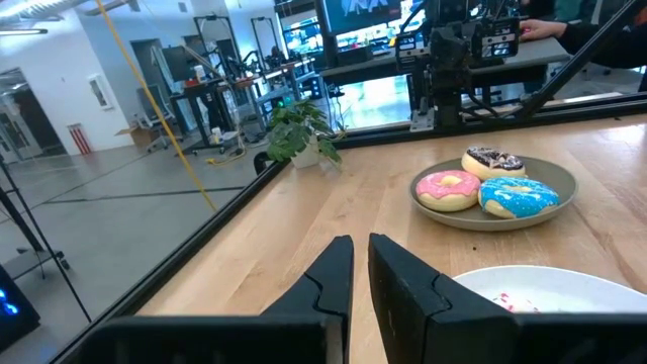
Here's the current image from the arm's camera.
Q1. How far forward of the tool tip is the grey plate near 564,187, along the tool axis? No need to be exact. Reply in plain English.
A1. Along the tool axis, the grey plate near 564,187 sits beyond the tool tip by 27 centimeters.

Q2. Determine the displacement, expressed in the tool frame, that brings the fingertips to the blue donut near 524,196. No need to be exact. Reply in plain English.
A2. Measured from the fingertips in the end effector's frame, the blue donut near 524,196 lies 21 centimeters to the right, 8 centimeters down and 24 centimeters forward.

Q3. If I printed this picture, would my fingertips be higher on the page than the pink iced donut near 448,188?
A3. No.

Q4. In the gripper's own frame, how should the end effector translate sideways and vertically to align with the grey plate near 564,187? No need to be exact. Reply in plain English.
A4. The sideways and vertical offset from the gripper's axis to the grey plate near 564,187 is 28 centimeters to the right and 8 centimeters down.

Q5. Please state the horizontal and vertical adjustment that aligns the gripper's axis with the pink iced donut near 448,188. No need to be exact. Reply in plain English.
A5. To center the pink iced donut near 448,188 on the tool axis, the gripper moves 15 centimeters to the right and 9 centimeters down.

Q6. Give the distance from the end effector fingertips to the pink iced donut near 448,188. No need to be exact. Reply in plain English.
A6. The pink iced donut near 448,188 lies roughly 35 centimeters from the fingertips.

